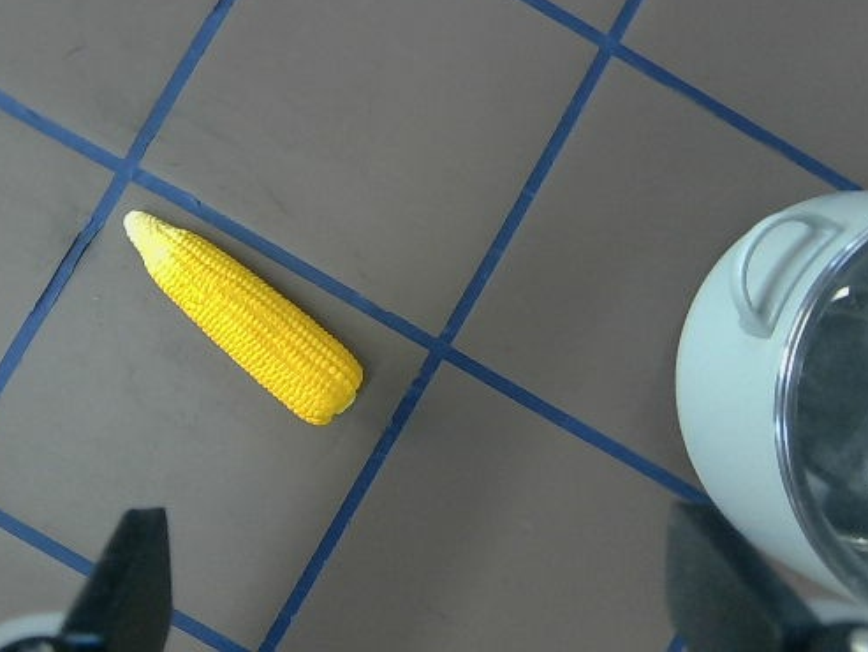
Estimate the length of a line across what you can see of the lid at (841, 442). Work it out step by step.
Physical size ≈ 17.0 cm
Opposite edges: (841, 254), (841, 580)
Apparent size = 580 - 254 = 326 px
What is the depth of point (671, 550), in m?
0.144
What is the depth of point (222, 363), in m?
0.541
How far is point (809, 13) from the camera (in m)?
0.568
